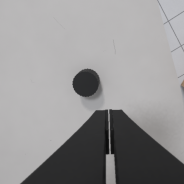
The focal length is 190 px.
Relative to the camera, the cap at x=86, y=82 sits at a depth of 16 cm.
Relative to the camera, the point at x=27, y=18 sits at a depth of 17 cm.
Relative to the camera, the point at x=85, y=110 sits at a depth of 18 cm.
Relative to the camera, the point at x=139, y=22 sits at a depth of 16 cm.
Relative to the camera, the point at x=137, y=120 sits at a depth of 18 cm.
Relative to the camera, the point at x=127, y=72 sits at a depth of 17 cm.
